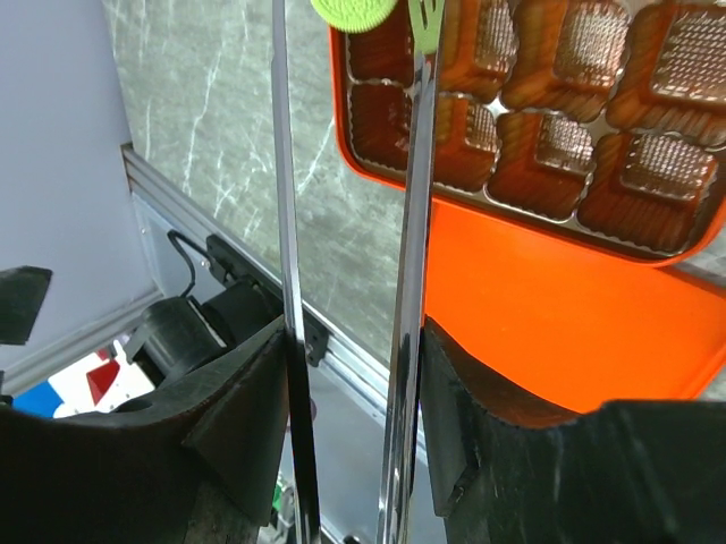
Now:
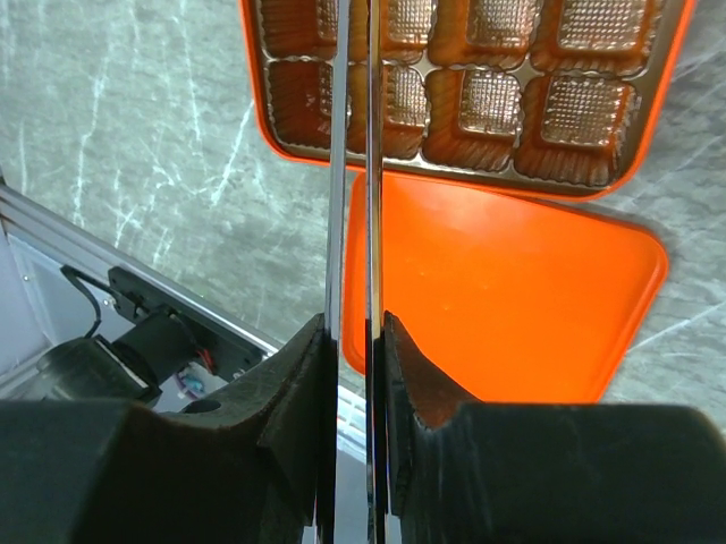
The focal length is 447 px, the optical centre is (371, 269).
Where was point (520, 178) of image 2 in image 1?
[582, 230]
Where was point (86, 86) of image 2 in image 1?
[201, 75]
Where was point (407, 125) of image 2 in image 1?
[483, 149]
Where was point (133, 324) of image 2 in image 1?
[223, 287]
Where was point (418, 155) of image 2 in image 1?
[482, 189]
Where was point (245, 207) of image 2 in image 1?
[326, 202]
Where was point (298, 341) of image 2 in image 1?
on the gripper
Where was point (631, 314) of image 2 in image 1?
[697, 375]
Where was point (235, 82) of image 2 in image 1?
[327, 86]
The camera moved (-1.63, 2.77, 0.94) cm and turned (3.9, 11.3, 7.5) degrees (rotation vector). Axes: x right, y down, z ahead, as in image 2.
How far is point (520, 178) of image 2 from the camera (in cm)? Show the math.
In image 1: (582, 230)
Lens distortion: small
Without the rotation = (582, 230) rotated by (-3.9, -11.3, -7.5) degrees = (477, 242)
Disparity in y = 242 - 178 = 64 px
Pixels from centre = 242 - 269 = -27 px
Depth = (focal length · move down - pixels from centre · move ahead) / disparity = (447 · 2.77 - (-27) · 0.94) / 64 = (1238.19 - (-25.38)) / 64 = 1263.57 / 64 = 19.7 cm
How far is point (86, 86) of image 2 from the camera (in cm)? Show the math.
In image 1: (201, 75)
Lens distortion: small
Without the rotation = (201, 75) rotated by (-3.9, -11.3, -7.5) degrees = (72, 123)
Disparity in y = 123 - 86 = 37 px
Pixels from centre = 123 - 269 = -146 px
Depth = (focal length · move down - pixels from centre · move ahead) / disparity = (447 · 2.77 - (-146) · 0.94) / 37 = (1238.19 - (-137.24)) / 37 = 1375.43 / 37 = 37.2 cm
